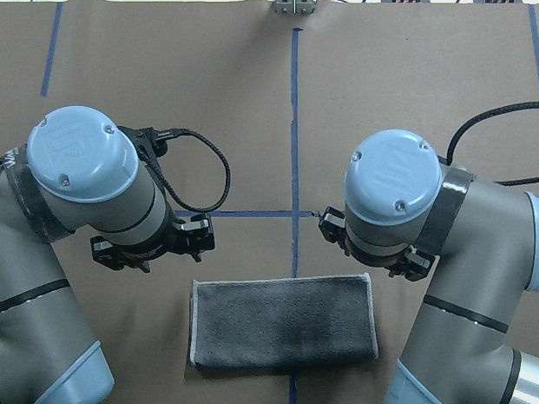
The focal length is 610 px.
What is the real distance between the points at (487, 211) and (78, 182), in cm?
32.4
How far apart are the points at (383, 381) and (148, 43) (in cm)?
67.6
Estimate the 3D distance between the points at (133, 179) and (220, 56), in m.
0.56
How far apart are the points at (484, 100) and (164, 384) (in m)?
0.66
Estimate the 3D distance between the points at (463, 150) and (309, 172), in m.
0.24
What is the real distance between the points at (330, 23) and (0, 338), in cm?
77.3
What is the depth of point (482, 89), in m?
0.98
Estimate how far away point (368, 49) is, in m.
1.01
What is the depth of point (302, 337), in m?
0.82
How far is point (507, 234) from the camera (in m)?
0.49
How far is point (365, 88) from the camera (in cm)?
97.9
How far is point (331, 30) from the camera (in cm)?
102.3
